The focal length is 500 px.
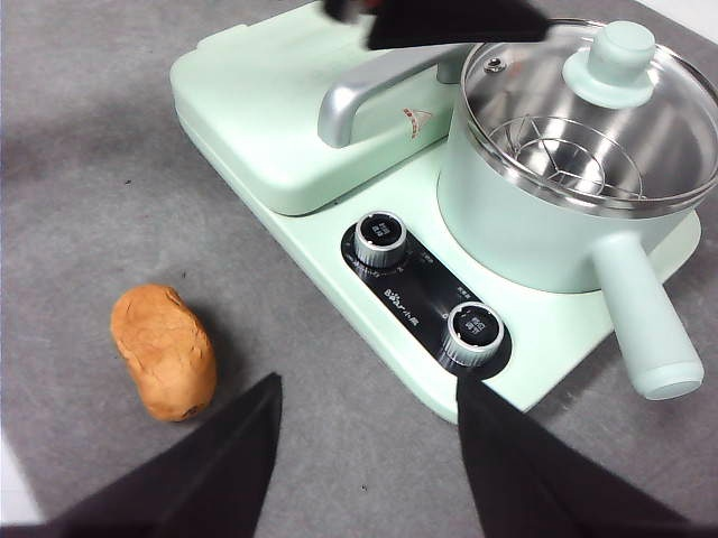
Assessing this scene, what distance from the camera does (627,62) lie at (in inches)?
10.26

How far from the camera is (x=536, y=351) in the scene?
30.7 centimetres

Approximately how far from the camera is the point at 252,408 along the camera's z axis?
3.96 inches

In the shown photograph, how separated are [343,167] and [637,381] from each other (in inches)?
8.52

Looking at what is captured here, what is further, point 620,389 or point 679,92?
point 620,389

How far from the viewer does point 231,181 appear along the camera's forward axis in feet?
1.257

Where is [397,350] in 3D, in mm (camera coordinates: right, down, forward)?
(18, 50, 304)

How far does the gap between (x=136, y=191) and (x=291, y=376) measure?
0.711ft

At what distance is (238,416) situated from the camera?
0.320 ft

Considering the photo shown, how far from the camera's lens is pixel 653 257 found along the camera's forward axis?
351 mm

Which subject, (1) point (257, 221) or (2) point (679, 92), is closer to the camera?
(2) point (679, 92)

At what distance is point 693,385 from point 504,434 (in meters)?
0.199

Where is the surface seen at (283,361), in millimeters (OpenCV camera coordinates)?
(-59, 66, 353)

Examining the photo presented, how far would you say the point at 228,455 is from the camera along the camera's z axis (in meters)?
0.086

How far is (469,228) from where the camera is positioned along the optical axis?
1.075ft

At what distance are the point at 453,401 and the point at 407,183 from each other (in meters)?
0.166

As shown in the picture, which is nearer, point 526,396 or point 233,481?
point 233,481
